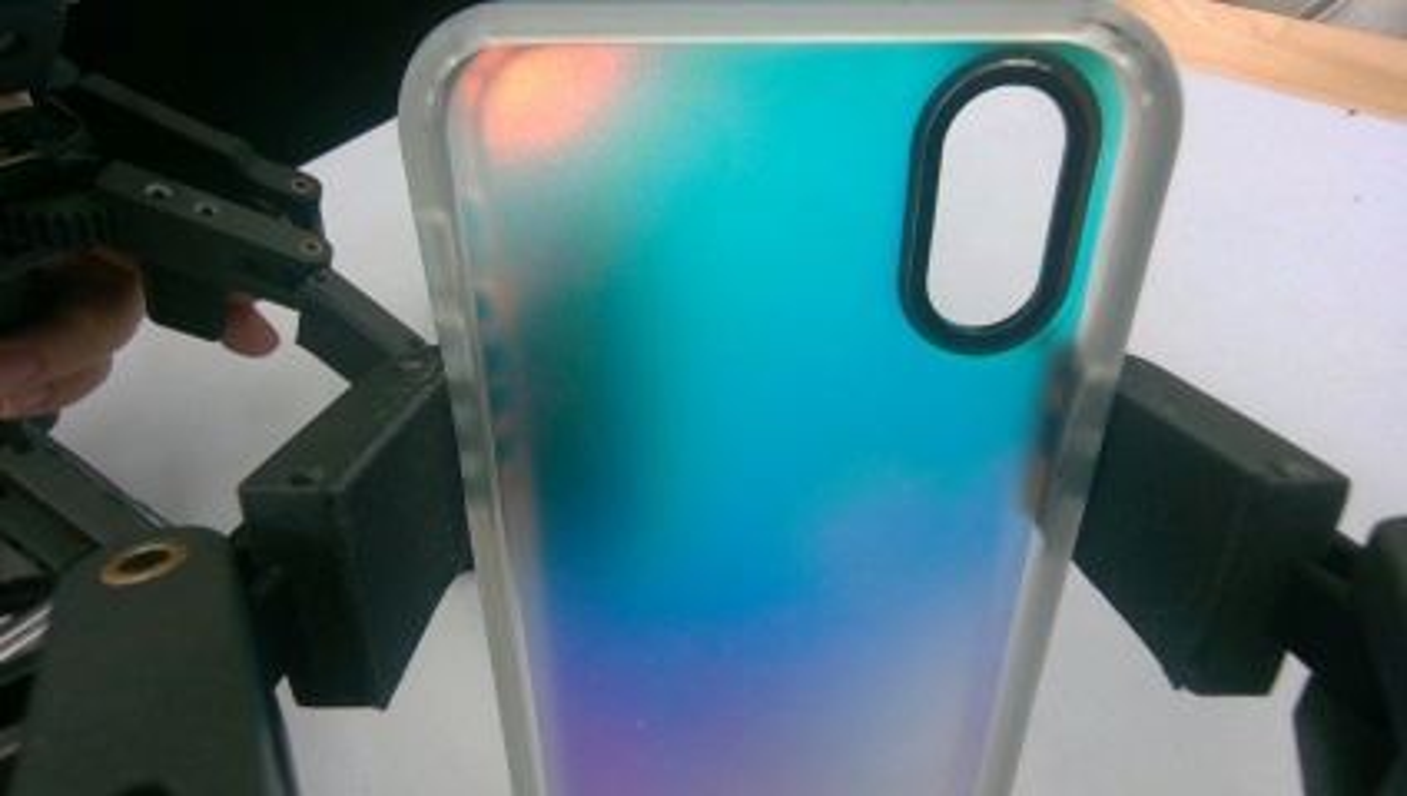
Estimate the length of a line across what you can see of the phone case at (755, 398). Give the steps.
True size ≈ 7.7 cm
Edge pixels: (452, 398), (1110, 398)
Size in pixels = 1110 - 452 = 658 px
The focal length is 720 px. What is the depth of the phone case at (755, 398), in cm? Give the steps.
Depth = focal length × true size / size in pixels = 720 × 7.7 / 658 = 8.4 cm
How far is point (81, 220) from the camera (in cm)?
15.8
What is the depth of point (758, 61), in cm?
7.4
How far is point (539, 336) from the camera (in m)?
0.085
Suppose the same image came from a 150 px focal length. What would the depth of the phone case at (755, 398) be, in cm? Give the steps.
Depth = focal length × true size / size in pixels = 150 × 7.7 / 658 = 1.8 cm
